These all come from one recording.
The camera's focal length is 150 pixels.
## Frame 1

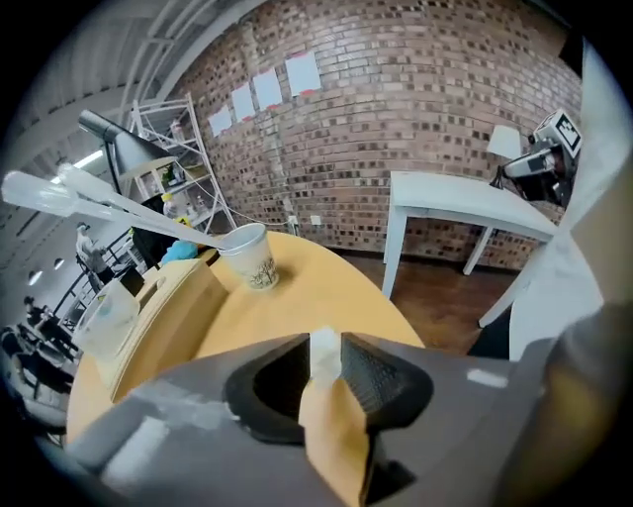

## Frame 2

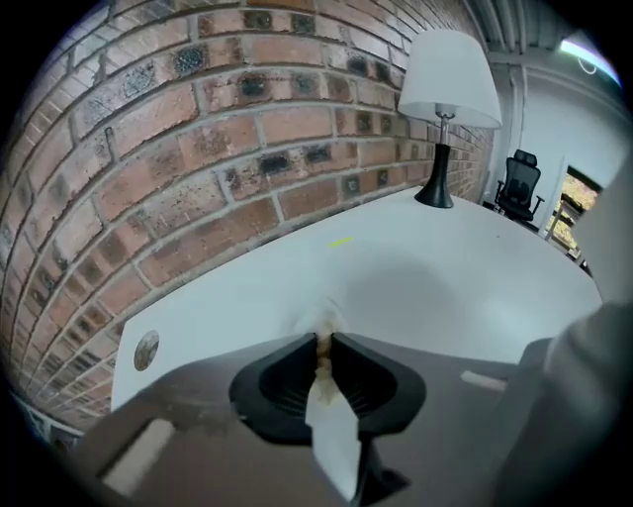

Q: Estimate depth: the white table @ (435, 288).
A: I'd estimate 13.2 cm.
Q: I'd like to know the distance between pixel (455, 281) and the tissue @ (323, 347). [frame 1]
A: Around 137.9 cm.
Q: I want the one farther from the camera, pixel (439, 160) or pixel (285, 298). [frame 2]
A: Pixel (439, 160), I'd say.
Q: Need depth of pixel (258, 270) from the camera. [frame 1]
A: About 20.7 cm.
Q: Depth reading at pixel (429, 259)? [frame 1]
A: About 113.3 cm from the camera.
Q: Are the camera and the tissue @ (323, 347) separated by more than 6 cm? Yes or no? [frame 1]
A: yes
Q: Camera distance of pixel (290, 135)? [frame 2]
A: Depth: 17.7 cm.
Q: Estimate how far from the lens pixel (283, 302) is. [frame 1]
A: About 21.6 cm from the camera.
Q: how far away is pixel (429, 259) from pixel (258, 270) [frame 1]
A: Estimated: 138.4 cm.
